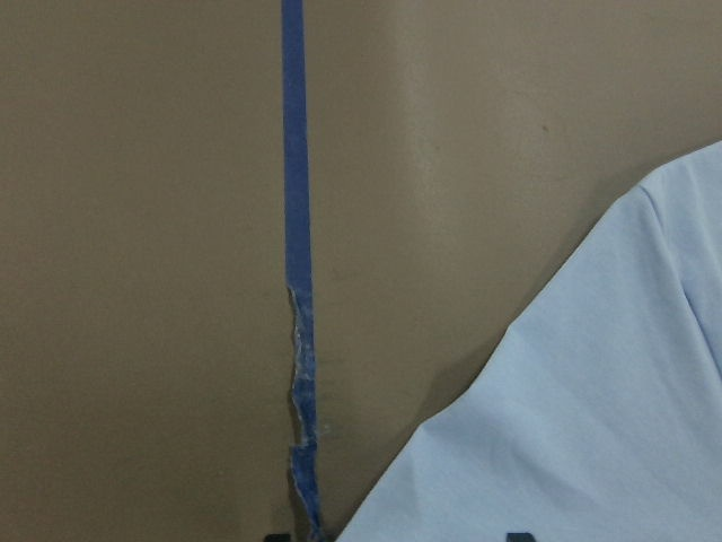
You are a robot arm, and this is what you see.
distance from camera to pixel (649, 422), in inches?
The distance from the camera to pixel (649, 422) is 8.4 in.
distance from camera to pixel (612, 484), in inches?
The distance from the camera to pixel (612, 484) is 8.0 in.
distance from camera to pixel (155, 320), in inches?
The distance from the camera to pixel (155, 320) is 7.4 in.
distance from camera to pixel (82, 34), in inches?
The distance from the camera to pixel (82, 34) is 8.7 in.
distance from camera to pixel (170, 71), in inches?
The distance from the camera to pixel (170, 71) is 8.8 in.
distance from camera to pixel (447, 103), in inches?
The distance from the camera to pixel (447, 103) is 9.7 in.
